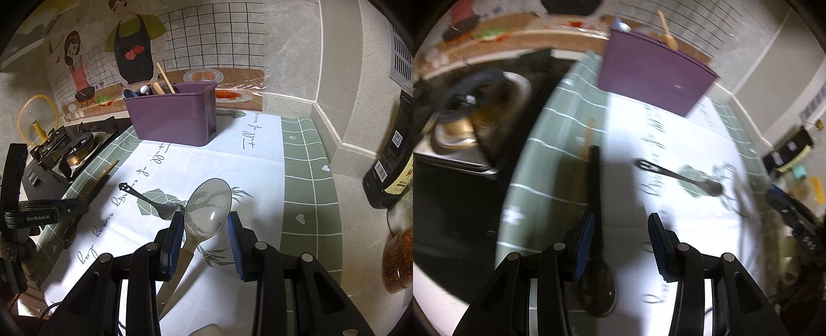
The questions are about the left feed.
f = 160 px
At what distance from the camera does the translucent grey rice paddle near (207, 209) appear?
5.1 inches
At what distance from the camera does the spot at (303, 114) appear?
13.3 inches
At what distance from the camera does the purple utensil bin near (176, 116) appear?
10.5 inches
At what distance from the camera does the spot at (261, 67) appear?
12.3 inches
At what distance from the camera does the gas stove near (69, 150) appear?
12.7 inches
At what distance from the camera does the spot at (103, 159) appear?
11.6 inches
